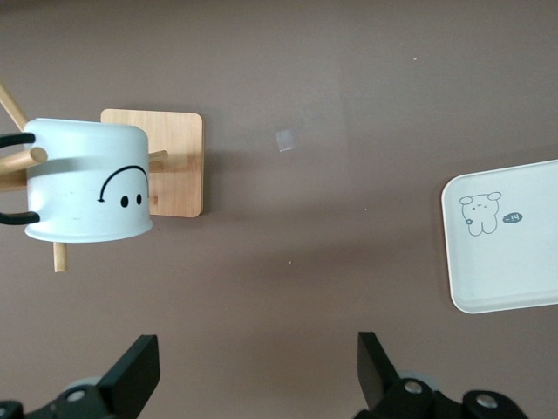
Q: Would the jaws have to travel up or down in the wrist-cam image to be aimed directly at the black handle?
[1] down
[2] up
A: [2] up
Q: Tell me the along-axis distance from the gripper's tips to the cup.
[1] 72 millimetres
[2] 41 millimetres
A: [1] 72 millimetres
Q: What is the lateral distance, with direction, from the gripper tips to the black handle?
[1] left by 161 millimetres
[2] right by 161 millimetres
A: [1] left by 161 millimetres
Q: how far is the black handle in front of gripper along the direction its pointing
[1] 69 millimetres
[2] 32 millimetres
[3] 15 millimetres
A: [1] 69 millimetres
